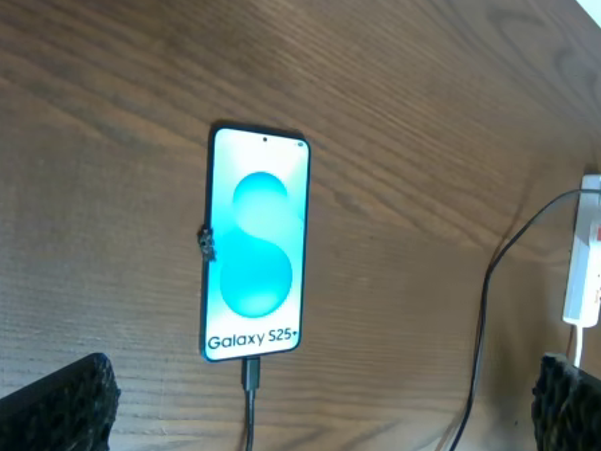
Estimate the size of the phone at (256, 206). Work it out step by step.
Real size ≈ 15.8 cm
Endpoints: (249, 354), (260, 127)
Apparent size = √((260 - 249)² + (354 - 127)²) = 227 px
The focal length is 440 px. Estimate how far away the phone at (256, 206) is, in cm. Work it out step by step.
Distance from the camera = focal length · real size / apparent size = 440 · 15.8 / 227 = 30.6 cm
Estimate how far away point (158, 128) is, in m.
0.269
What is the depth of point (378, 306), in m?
0.386
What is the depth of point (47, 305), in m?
0.239
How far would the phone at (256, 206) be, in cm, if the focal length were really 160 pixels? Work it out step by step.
Distance from the camera = focal length · real size / apparent size = 160 · 15.8 / 227 = 11.1 cm
